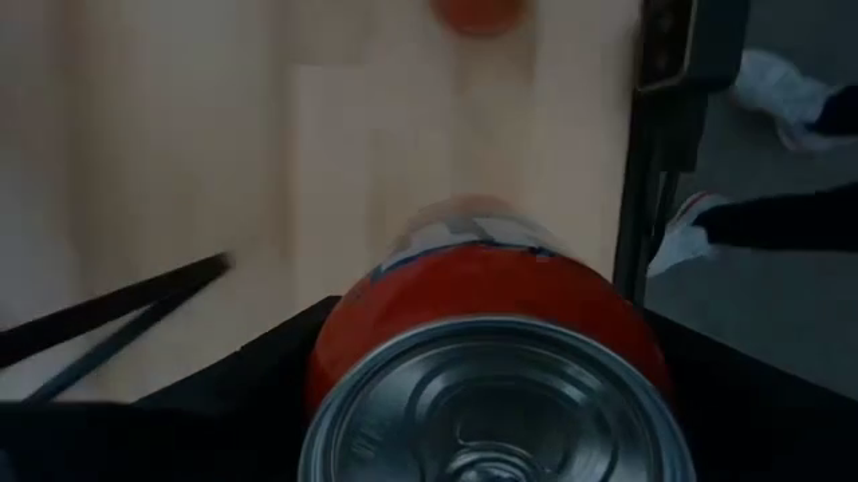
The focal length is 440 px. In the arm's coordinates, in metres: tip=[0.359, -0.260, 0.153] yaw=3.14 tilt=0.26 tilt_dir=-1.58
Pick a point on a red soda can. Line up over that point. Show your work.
Red soda can: pixel (489, 315)
Spot straight below the gripper: (471, 320)
Offset right in the image: about -0.001 m
Offset up in the image: about 0.013 m
Image right, in the arm's axes = (cos(yaw), sin(yaw)) = (cos(3.14), sin(3.14)) = (-1.000, 0.002)
Image up, in the arm's axes = (-sin(yaw), cos(yaw)) = (-0.002, -1.000)
Move = offset right * image right + offset up * image up = -0.001 * (-1.000, 0.002) + 0.013 * (-0.002, -1.000) = (0.001, -0.013) m
Goal = tip + move = (0.359, -0.260) + (0.001, -0.013) = (0.360, -0.273) m
Length of the move = sqrt(0.001^2 + (-0.013)^2) = 0.013 m
Lined up before the move (within 0.02 m)? 0.013 < 0.02, so yes
